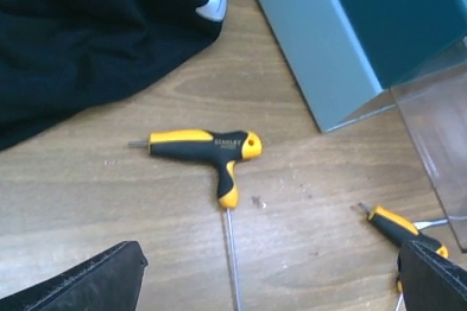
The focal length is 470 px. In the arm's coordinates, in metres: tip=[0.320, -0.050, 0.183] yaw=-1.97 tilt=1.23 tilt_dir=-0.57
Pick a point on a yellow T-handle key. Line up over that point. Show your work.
Yellow T-handle key: at (219, 148)
Spot straight below the gripper: (163, 297)
Offset right in the picture ≈ 0.027 m
Offset up in the picture ≈ 0.099 m
Picture right, in the arm's axes = (cos(yaw), sin(yaw)) = (cos(-1.97), sin(-1.97)) = (-0.389, -0.921)
Picture up, in the arm's axes = (-sin(yaw), cos(yaw)) = (0.921, -0.389)
Move = offset right × picture right + offset up × picture up = 0.027 × (-0.389, -0.921) + 0.099 × (0.921, -0.389) = (0.081, -0.063) m
Goal = tip + move = (0.320, -0.050) + (0.081, -0.063) = (0.401, -0.113) m
Distance to move = √(0.081² + (-0.063)²) = 0.103 m
Lined up already (within 0.02 m)? 0.103 ≥ 0.02, so no
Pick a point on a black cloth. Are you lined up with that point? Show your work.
Black cloth: at (48, 10)
Spot straight below the gripper: (163, 297)
Offset right in the picture ≈ -0.088 m
Offset up in the picture ≈ 0.156 m
Picture right, in the arm's axes = (cos(yaw), sin(yaw)) = (cos(-1.97), sin(-1.97)) = (-0.389, -0.921)
Picture up, in the arm's axes = (-sin(yaw), cos(yaw)) = (0.921, -0.389)
Move = offset right × picture right + offset up × picture up = -0.088 × (-0.389, -0.921) + 0.156 × (0.921, -0.389) = (0.178, 0.020) m
Goal = tip + move = (0.320, -0.050) + (0.178, 0.020) = (0.498, -0.030) m
Distance to move = √(0.178² + 0.020²) = 0.179 m
Lined up (within 0.02 m)? 0.179 ≥ 0.02, so no
